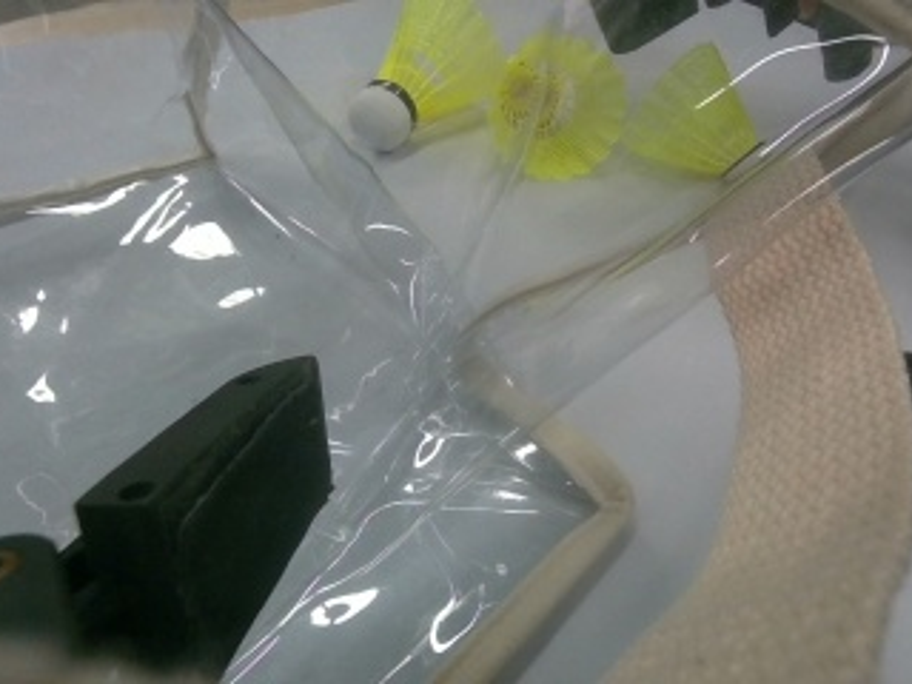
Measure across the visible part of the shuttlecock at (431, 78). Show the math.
Actual size ~ 4.8 cm
Edge pixels: (387, 55), (475, 101)
Apparent size = sqrt((475 - 387)**2 + (101 - 55)**2) = 99 px
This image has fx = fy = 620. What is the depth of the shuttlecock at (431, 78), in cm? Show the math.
Depth = focal length * actual size / apparent size = 620 * 4.8 / 99 = 30.1 cm
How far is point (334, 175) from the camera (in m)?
0.278
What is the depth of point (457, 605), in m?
0.146
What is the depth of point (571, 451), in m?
0.182
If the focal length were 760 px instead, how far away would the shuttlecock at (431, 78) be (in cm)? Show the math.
Depth = focal length * actual size / apparent size = 760 * 4.8 / 99 = 36.8 cm
